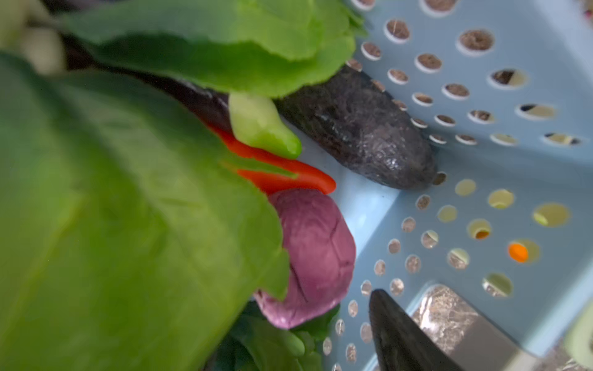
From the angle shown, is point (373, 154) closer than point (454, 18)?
No

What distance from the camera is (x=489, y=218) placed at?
88mm

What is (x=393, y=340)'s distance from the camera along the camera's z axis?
73 mm

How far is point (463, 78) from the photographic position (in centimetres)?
6.9

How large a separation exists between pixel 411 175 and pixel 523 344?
0.067m

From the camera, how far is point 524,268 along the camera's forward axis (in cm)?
7.3

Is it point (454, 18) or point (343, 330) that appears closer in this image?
point (454, 18)

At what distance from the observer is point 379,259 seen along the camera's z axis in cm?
12.7

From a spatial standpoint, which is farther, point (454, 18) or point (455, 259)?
point (455, 259)

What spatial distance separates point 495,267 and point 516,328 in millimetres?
19

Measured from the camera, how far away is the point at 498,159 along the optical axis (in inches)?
3.57

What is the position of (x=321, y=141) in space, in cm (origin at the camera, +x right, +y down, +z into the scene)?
(1.2, -2.0, 10.1)

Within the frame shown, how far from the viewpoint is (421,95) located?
0.293 ft

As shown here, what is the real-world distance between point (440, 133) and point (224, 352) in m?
0.162

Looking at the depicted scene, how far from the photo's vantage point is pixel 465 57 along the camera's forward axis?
0.062m

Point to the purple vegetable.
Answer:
[315, 253]

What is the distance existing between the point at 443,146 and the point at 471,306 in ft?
0.240

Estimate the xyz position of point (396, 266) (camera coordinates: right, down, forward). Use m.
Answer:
(0.056, 0.043, 0.115)
